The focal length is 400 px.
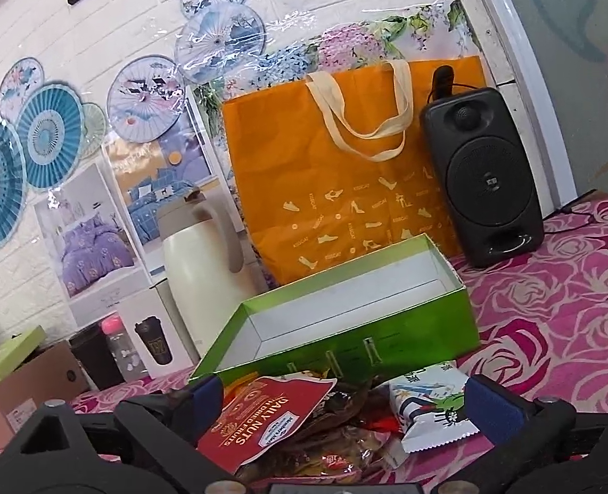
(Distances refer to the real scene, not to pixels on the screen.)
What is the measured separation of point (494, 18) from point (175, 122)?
0.55 meters

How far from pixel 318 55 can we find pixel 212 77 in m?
0.17

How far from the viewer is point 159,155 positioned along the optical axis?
634mm

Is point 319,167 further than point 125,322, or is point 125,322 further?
point 125,322

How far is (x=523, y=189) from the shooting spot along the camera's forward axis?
434 mm

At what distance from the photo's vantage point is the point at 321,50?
0.56m

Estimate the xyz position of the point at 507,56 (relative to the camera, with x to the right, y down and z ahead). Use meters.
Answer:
(0.317, -0.317, 0.529)

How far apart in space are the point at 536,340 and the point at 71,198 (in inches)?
30.07

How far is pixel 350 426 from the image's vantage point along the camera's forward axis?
0.805ft

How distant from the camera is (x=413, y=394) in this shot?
0.828 feet

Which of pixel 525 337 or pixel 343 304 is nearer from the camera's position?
pixel 525 337

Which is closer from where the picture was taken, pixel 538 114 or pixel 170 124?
pixel 538 114

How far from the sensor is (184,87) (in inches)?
23.91

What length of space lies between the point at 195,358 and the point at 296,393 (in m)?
0.41

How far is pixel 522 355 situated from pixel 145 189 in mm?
613

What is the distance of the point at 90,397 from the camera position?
0.61m

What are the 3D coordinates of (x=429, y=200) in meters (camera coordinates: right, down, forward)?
(0.181, -0.069, 0.558)

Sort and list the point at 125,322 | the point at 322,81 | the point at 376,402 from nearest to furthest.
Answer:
1. the point at 376,402
2. the point at 322,81
3. the point at 125,322

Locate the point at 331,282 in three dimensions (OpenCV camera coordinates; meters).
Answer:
(0.036, 0.046, 0.516)

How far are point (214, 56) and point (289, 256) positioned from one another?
358mm

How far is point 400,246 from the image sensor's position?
493mm

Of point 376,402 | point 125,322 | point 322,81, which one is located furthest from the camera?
point 125,322

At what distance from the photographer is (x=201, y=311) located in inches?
21.70
